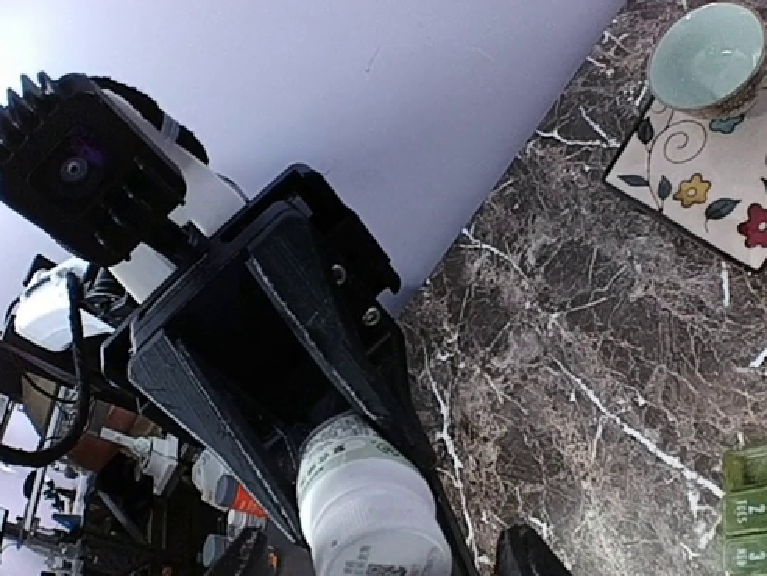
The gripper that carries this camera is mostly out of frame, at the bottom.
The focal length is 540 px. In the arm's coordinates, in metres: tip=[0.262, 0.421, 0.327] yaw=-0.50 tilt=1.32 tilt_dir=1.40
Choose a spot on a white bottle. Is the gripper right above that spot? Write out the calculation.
White bottle: pixel (376, 540)
Going straight down, the gripper lands at: (386, 552)
Gap right in the picture ≈ 0.007 m
Gap up in the picture ≈ 0.000 m
Picture right, in the arm's axes = (cos(yaw), sin(yaw)) = (cos(-0.50), sin(-0.50)) = (0.878, -0.479)
Picture up, in the arm's axes = (-sin(yaw), cos(yaw)) = (0.479, 0.878)
Move = gap right × picture right + gap up × picture up = 0.007 × (0.878, -0.479) + 0.000 × (0.479, 0.878) = (0.006, -0.003) m
Goal = tip + move = (0.262, 0.421) + (0.006, -0.003) = (0.268, 0.418) m
Distance to move = √(0.006² + (-0.003)²) = 0.007 m
Lined up (within 0.02 m)? 0.007 < 0.02, so yes
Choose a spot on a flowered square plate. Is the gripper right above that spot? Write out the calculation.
Flowered square plate: pixel (733, 181)
Going straight down, the gripper lands at: (386, 552)
Gap right in the picture ≈ 0.081 m
Gap up in the picture ≈ 0.282 m
Picture right, in the arm's axes = (cos(yaw), sin(yaw)) = (cos(-0.50), sin(-0.50)) = (0.878, -0.479)
Picture up, in the arm's axes = (-sin(yaw), cos(yaw)) = (0.479, 0.878)
Move = gap right × picture right + gap up × picture up = 0.081 × (0.878, -0.479) + 0.282 × (0.479, 0.878) = (0.206, 0.209) m
Goal = tip + move = (0.262, 0.421) + (0.206, 0.209) = (0.468, 0.630) m
Distance to move = √(0.206² + 0.209²) = 0.293 m
Lined up (within 0.02 m)? 0.293 ≥ 0.02, so no
